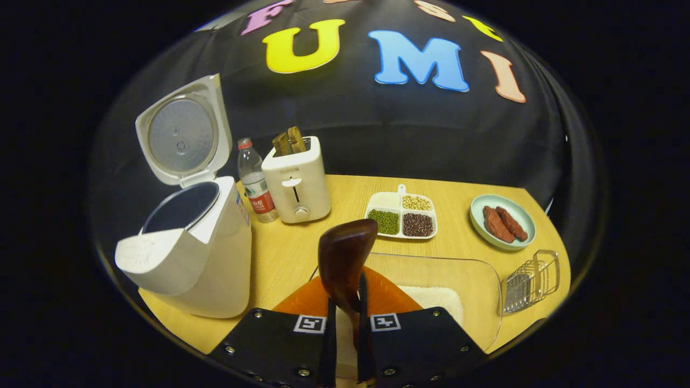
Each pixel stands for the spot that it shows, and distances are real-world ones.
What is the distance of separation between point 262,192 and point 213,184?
0.12m

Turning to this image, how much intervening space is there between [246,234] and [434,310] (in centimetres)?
31.9

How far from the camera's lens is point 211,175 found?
29.6cm

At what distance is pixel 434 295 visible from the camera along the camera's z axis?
19.0cm

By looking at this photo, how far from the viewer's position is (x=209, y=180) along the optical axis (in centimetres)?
29.6

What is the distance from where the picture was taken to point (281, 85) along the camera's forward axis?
486 mm

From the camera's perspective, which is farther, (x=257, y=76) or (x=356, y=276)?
(x=257, y=76)

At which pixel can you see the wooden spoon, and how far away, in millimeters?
[343,258], 73 millimeters

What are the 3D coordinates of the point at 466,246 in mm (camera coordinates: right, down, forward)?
(245, 115, 280)

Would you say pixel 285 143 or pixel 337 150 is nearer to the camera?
pixel 285 143

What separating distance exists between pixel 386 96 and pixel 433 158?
0.30m

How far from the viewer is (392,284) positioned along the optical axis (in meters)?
0.10

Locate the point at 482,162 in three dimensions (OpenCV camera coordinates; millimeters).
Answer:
(526, -150, 506)

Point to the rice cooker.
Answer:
(187, 242)

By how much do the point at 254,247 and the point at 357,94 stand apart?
0.59m

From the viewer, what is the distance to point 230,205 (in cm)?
24.3

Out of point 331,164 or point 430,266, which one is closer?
point 430,266

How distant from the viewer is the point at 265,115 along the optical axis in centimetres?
55.9

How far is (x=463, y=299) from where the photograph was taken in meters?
0.18
